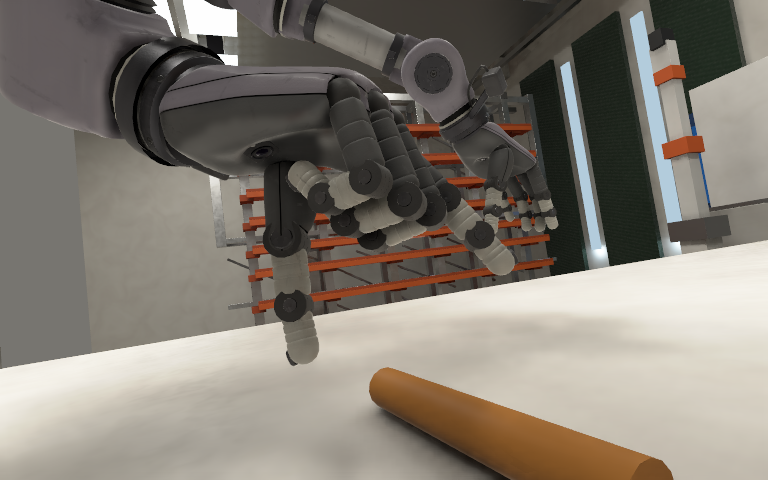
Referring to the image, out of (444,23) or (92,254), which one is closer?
(444,23)

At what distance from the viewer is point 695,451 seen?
19.3 centimetres

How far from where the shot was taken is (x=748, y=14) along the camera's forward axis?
407.1 centimetres

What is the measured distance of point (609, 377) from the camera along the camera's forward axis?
12.25 inches

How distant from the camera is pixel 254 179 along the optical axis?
291.00 inches

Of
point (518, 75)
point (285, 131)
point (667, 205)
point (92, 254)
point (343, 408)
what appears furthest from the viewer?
point (518, 75)

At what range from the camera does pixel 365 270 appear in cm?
790.3

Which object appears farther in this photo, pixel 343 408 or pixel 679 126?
pixel 679 126

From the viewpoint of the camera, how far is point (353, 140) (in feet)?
0.505

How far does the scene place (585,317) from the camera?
569 mm

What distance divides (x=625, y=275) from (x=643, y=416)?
992 mm

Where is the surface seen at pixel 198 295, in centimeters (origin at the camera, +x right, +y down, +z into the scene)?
(-318.1, 95.2, 686.9)

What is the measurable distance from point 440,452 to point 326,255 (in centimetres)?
442.3

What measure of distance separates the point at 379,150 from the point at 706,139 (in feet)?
16.401

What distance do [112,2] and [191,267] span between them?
7417mm

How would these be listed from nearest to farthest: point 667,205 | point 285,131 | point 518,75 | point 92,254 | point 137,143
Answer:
point 285,131 < point 137,143 < point 667,205 < point 92,254 < point 518,75

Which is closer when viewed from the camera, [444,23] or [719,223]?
[719,223]

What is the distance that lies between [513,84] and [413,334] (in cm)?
783.5

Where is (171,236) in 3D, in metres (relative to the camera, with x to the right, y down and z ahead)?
(-3.625, -0.060, 6.832)

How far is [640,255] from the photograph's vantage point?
208.85 inches

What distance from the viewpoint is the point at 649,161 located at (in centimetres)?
518.4

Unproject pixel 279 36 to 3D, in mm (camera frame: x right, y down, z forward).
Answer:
(-1291, -2515, 4950)

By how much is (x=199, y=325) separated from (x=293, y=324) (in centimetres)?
744.8
